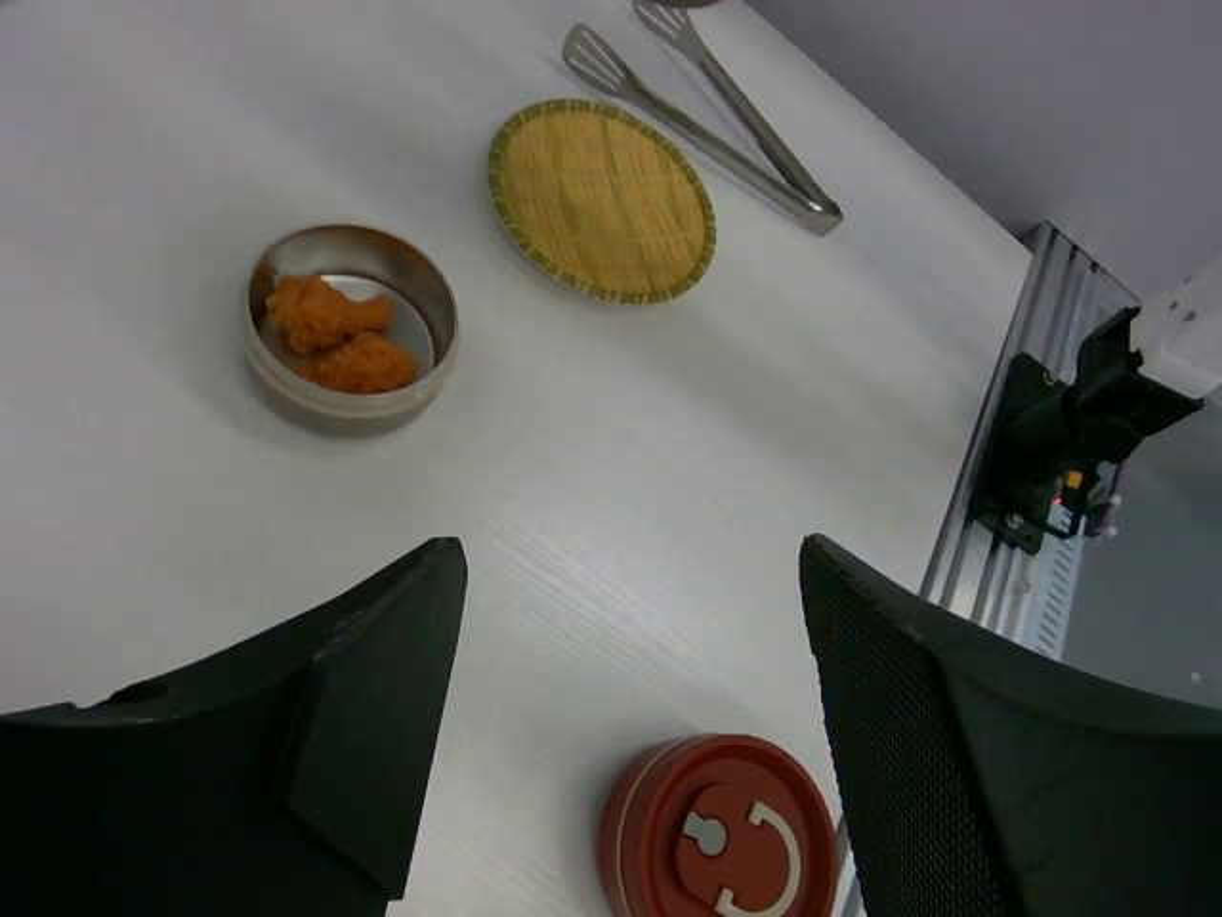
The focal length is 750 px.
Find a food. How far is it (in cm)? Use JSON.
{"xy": [371, 363], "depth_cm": 40.3}
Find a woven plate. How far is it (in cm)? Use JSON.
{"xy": [600, 199], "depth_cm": 55.6}
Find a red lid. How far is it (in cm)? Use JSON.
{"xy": [715, 820], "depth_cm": 36.9}
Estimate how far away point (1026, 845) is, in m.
0.06
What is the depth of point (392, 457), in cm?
43.2
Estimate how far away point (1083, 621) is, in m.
0.61
